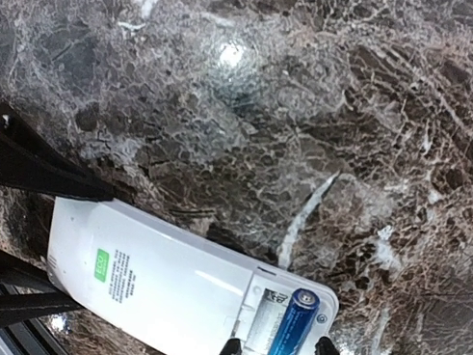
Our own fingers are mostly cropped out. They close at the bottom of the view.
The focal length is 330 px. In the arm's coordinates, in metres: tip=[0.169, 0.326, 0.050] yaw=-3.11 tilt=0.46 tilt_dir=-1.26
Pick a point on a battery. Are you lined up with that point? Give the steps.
Battery: pixel (303, 304)
Going straight down, the gripper lands at: (286, 324)
Offset right in the image ~ 0.006 m
Offset up in the image ~ 0.009 m
Image right, in the arm's axes = (cos(yaw), sin(yaw)) = (cos(-3.11), sin(-3.11)) = (-1.000, -0.032)
Image up, in the arm's axes = (-sin(yaw), cos(yaw)) = (0.032, -1.000)
Move = offset right * image right + offset up * image up = 0.006 * (-1.000, -0.032) + 0.009 * (0.032, -1.000) = (-0.006, -0.009) m
New position = tip + move = (0.169, 0.326) + (-0.006, -0.009) = (0.163, 0.317) m
Distance to move = sqrt((-0.006)**2 + (-0.009)**2) = 0.011 m
Lined up (within 0.02 m)? 0.011 < 0.02, so yes
